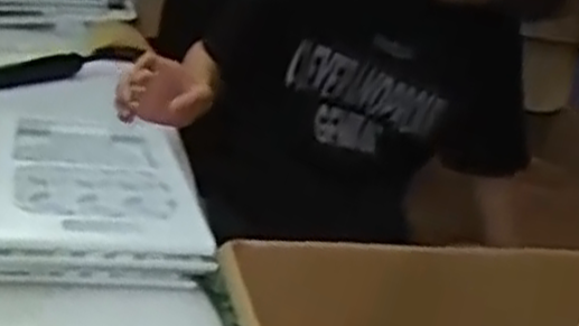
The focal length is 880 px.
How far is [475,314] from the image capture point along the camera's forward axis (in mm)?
1188

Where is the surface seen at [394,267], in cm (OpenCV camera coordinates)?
(13.0, 12.9, 111.4)

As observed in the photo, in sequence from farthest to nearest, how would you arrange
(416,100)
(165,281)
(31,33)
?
(31,33), (416,100), (165,281)

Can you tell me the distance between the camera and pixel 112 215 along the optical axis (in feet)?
2.805

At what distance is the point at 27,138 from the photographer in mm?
1079

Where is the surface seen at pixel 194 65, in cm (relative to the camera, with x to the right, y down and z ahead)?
(-16.0, -16.4, 147.1)

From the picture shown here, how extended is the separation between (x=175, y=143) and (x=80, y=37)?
1050mm

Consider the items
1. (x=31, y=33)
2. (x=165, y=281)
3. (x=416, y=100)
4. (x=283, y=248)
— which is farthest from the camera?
(x=31, y=33)

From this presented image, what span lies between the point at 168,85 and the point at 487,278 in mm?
509

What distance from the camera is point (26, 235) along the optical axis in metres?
0.782

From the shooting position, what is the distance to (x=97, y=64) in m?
1.661

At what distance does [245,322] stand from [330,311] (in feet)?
1.036

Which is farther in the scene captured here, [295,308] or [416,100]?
[416,100]

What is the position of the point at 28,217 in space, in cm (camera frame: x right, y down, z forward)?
(-24.1, 5.1, 80.2)

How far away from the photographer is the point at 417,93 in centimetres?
176.0

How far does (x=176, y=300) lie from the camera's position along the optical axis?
813 millimetres

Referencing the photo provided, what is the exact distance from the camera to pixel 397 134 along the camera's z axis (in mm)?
1752

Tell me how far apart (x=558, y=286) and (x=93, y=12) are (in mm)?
1328

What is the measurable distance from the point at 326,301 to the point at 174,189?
0.958 ft

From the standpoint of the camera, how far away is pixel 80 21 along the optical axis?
2087mm

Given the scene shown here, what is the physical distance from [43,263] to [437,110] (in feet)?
3.924

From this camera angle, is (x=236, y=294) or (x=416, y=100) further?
(x=416, y=100)

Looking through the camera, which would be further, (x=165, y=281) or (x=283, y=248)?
(x=283, y=248)
